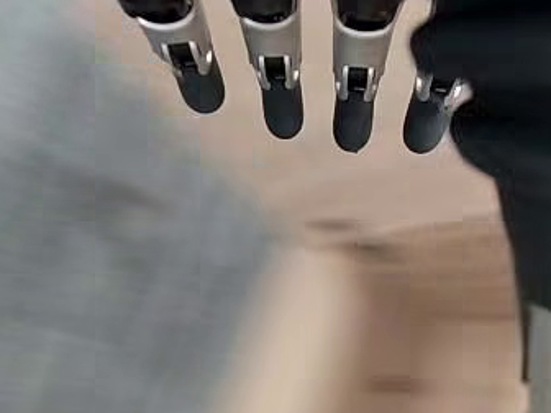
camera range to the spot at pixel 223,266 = 707 millimetres
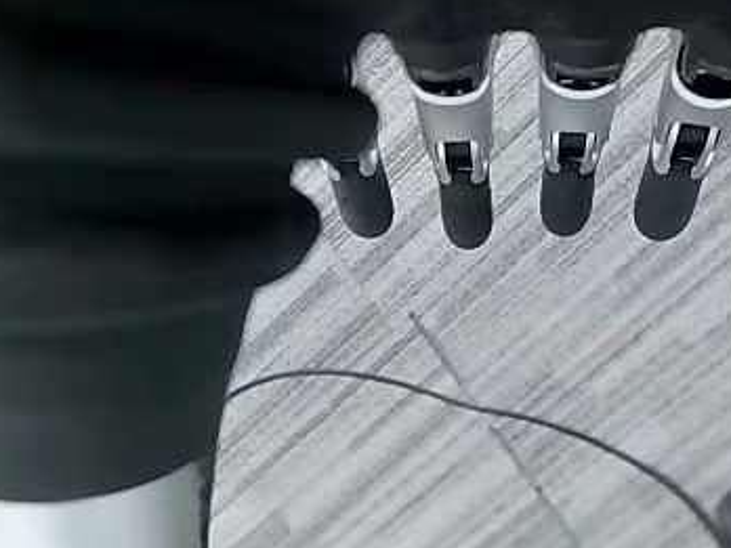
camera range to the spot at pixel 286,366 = 763 millimetres
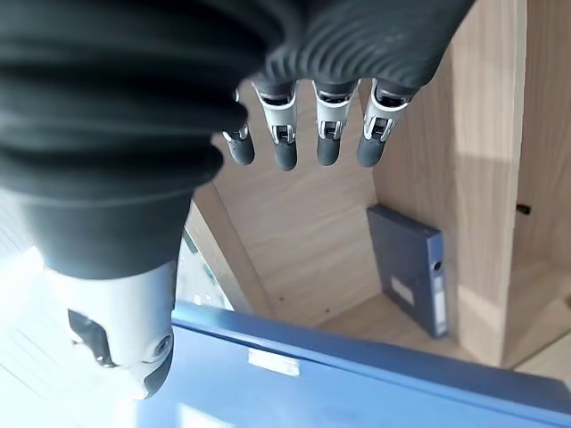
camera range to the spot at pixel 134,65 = 43 millimetres
